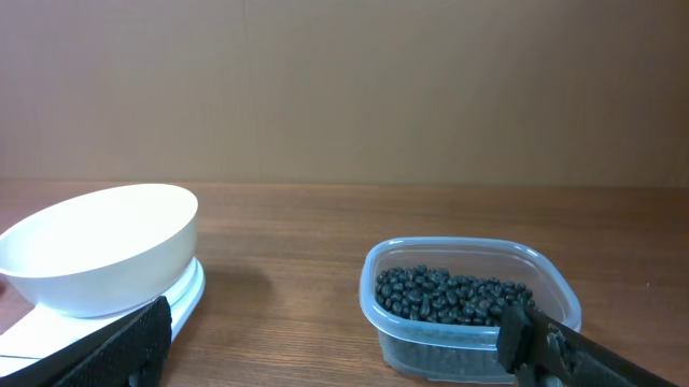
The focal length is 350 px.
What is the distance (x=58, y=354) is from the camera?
63mm

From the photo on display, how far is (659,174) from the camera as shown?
57.2 cm

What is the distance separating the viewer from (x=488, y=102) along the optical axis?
0.555 meters

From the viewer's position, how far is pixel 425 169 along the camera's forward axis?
2.022 feet

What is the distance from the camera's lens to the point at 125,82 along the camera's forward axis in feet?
2.003

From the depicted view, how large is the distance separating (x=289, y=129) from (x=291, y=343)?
15.32 inches

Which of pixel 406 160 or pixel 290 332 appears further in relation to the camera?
pixel 406 160

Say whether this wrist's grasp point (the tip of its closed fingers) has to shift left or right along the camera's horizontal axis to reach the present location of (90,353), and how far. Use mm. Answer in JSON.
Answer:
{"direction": "left", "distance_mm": 46}

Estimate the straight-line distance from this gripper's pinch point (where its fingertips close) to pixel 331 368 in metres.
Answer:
0.229

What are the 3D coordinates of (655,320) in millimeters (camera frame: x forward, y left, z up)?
(326, -296, -121)

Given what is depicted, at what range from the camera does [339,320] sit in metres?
0.341

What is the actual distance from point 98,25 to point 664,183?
3.211 feet

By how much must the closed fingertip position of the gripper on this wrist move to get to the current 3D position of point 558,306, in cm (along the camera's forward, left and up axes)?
(17.0, -16.7, -5.3)

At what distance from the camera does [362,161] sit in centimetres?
62.4

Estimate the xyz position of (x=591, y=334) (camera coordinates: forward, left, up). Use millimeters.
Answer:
(313, -227, -129)

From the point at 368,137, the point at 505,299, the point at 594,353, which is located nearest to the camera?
the point at 594,353

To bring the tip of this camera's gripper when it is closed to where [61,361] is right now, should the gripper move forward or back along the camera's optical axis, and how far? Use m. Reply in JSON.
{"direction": "back", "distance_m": 0.034}

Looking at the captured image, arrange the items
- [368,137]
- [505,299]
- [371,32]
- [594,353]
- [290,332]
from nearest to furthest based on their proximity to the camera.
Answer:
[594,353] < [505,299] < [290,332] < [371,32] < [368,137]

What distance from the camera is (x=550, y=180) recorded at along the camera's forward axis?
0.598m

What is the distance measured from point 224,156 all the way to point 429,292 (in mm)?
489

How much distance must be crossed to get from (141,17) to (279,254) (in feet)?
1.484

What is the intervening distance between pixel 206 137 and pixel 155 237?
294 mm

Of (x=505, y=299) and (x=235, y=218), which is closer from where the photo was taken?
(x=505, y=299)

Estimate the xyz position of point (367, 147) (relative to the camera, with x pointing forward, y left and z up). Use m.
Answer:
(0.612, -0.046, 0.079)

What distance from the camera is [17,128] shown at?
0.675 meters

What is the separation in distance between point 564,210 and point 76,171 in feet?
2.929

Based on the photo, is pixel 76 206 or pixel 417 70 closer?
pixel 76 206
